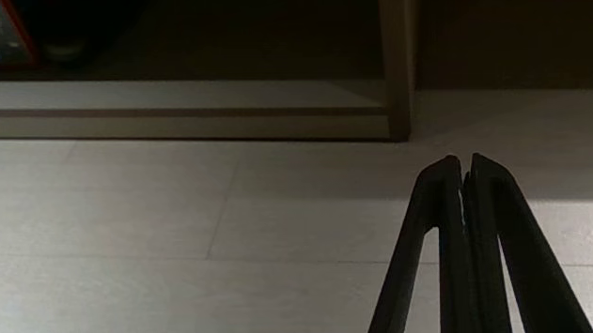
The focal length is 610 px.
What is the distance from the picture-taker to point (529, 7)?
1212 mm

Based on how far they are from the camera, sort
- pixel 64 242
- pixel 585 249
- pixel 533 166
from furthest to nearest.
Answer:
pixel 64 242 → pixel 533 166 → pixel 585 249

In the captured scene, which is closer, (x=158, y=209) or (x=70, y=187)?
(x=158, y=209)

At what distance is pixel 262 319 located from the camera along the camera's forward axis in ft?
2.770

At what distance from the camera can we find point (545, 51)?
1112 millimetres

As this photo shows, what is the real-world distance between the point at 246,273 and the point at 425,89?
0.469m

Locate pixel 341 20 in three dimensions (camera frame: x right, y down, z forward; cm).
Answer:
(9.0, -27.7, 117.0)

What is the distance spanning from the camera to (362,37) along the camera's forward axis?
3.685ft

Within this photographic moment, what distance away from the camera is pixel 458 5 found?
1250mm

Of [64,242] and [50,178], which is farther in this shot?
[50,178]

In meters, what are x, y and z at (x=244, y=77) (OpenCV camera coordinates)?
(-0.083, -0.154, 1.097)

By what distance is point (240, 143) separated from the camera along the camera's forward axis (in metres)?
1.087

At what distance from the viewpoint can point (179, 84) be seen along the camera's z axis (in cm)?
111.1

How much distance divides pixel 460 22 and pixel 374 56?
25.5cm

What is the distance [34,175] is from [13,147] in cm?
9.7

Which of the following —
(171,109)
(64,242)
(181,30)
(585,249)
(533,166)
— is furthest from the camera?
(181,30)

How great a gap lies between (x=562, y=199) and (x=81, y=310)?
0.720 m

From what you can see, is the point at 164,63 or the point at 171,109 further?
the point at 164,63

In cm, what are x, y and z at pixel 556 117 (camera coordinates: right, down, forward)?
(44.6, -8.7, 99.4)

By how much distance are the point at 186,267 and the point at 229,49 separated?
1.420ft

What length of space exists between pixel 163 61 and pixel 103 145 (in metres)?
0.183

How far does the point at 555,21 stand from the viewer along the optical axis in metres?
1.166

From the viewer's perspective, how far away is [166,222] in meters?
0.995
